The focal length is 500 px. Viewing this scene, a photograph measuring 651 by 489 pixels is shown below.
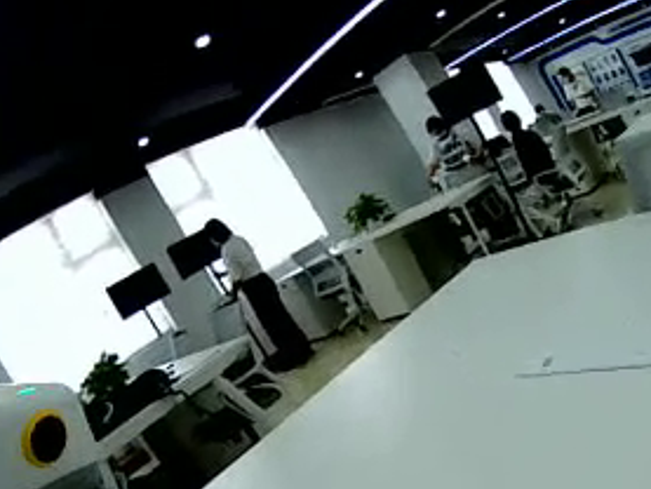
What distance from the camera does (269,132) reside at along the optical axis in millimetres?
6042

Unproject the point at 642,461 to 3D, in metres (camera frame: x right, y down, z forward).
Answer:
(0.257, 0.150, 0.307)

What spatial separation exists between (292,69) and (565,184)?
294.5 centimetres

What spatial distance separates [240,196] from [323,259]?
4.676 feet

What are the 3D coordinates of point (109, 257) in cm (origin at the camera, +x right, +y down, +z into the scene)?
(-211.8, 4.5, 460.0)

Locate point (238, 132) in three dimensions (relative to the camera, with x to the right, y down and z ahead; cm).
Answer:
(-101.2, -139.0, 588.2)

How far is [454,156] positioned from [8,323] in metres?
4.38

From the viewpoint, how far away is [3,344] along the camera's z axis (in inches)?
148.67

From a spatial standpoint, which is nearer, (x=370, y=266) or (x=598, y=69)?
(x=370, y=266)

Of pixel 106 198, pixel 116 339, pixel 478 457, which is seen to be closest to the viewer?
pixel 478 457

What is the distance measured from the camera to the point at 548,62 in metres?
6.50

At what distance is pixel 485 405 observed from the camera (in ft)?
1.77

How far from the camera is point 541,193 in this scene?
3.98 metres

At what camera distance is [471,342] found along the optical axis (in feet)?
2.50

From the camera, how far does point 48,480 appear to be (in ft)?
0.60

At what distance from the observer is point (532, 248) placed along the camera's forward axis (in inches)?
44.12

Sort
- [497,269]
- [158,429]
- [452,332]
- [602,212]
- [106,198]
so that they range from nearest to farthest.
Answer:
1. [452,332]
2. [497,269]
3. [158,429]
4. [602,212]
5. [106,198]

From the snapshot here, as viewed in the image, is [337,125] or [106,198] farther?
[337,125]

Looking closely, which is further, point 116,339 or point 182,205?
point 182,205

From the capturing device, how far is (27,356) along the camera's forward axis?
12.637 feet

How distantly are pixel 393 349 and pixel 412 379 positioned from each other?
0.20 metres

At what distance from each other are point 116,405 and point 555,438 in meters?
2.09

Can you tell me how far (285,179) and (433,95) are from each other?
8.249 feet
